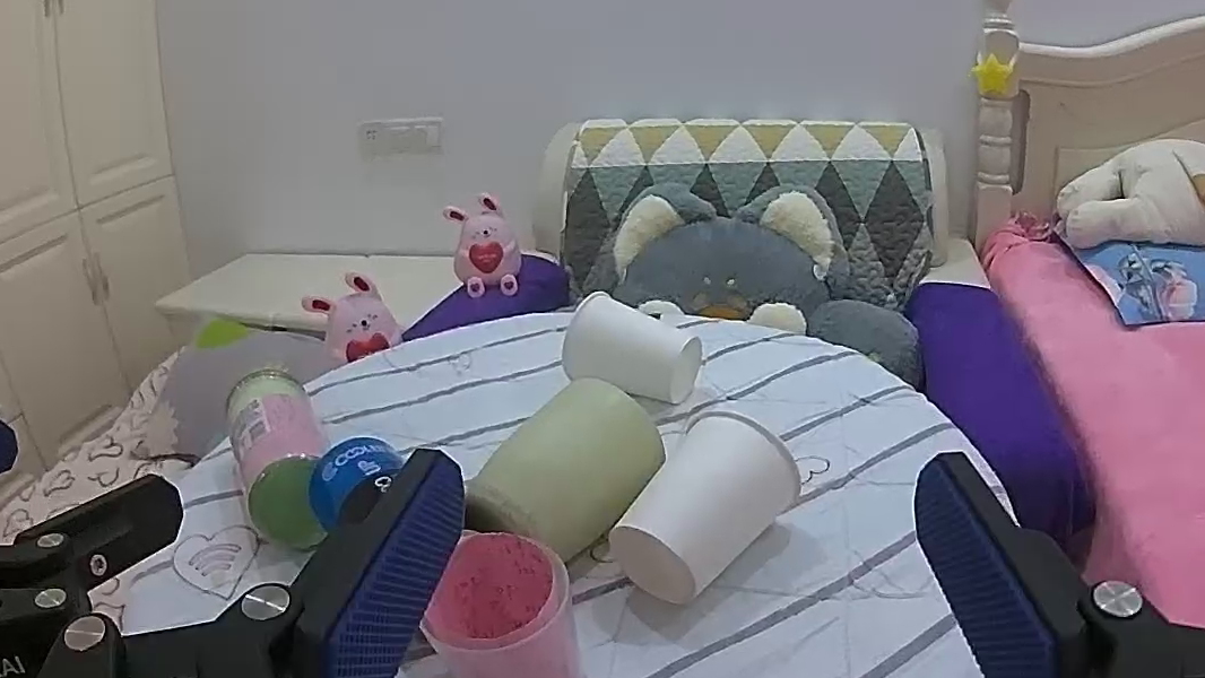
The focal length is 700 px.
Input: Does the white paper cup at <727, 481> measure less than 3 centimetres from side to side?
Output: No
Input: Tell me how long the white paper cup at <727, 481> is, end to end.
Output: About 10.3 centimetres
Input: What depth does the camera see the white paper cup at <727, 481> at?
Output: About 33.0 centimetres
